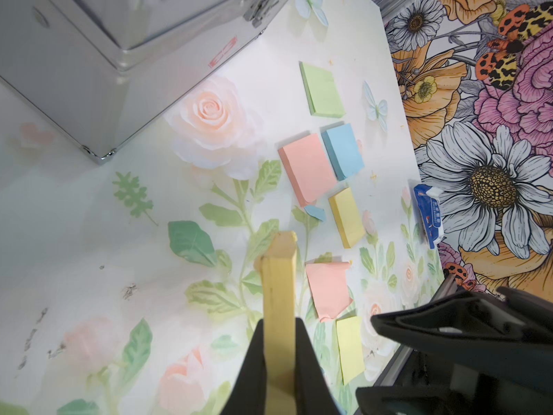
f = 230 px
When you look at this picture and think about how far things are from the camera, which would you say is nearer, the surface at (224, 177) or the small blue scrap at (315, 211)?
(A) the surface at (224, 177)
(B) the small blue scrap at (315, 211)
(A) the surface at (224, 177)
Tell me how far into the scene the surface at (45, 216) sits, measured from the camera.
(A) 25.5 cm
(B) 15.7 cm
(B) 15.7 cm
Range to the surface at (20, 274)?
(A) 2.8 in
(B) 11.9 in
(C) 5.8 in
(C) 5.8 in
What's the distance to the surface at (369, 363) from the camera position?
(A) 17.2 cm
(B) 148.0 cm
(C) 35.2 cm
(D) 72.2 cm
(C) 35.2 cm
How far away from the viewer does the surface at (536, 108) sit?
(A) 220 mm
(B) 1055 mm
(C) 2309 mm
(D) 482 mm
(D) 482 mm
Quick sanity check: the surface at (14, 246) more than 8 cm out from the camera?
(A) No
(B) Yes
(B) Yes
